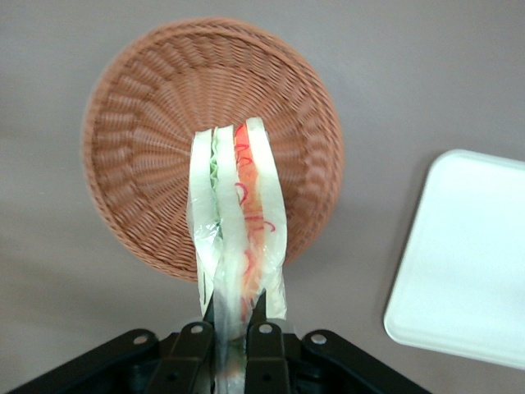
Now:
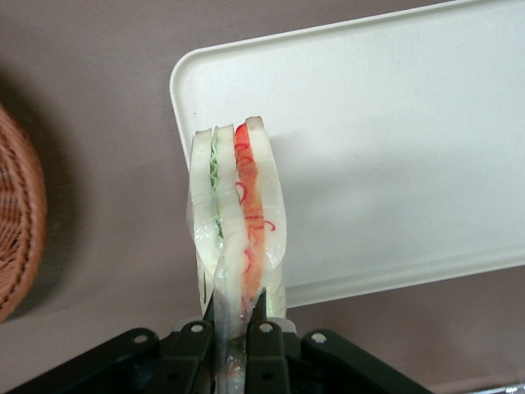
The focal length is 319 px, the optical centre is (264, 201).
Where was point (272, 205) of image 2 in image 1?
moved
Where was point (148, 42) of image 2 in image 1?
[428, 129]
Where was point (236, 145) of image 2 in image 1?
moved
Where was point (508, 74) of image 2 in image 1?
out of view
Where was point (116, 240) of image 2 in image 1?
[330, 250]
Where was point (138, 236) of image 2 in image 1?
[346, 253]
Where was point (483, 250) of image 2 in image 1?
out of view
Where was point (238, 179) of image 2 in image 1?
moved
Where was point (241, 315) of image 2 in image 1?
moved
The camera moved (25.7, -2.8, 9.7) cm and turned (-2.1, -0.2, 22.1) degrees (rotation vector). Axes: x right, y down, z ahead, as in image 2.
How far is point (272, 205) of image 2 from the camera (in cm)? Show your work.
In image 1: it moved, so can't triangulate
Depth: about 14.0 cm
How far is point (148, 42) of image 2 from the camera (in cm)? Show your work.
In image 1: (428, 129)
Lens distortion: small
With the camera's turn undone = (428, 129) rotated by (2.1, 0.2, -22.1) degrees = (389, 59)
Parallax in x = 389 - 148 = 241 px
Pixels from centre = 389 - 264 = 125 px
Depth = (focal length * move right - pixels from centre * move ahead) / parallax = (319 * 25.7 - 125 * 9.7) / 241 = (8198.3 - 1212.5) / 241 = 6985.8 / 241 = 29.0 cm
